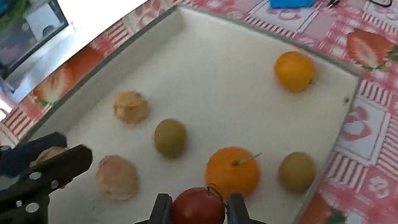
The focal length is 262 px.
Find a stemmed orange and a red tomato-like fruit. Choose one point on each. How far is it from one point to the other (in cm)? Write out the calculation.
Stemmed orange: pixel (232, 171), depth ≈ 15.6 cm
Red tomato-like fruit: pixel (198, 212), depth ≈ 10.6 cm
Gap in the image plane ≈ 2.2 cm
Depth gap = 15.6 − 10.6 = 5.0 cm
Distance = √(gap in the image plane² + depth gap²) = √(2.2² + 5.0²) = 5.5 cm
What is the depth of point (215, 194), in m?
0.12
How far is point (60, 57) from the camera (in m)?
1.24
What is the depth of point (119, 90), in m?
0.25
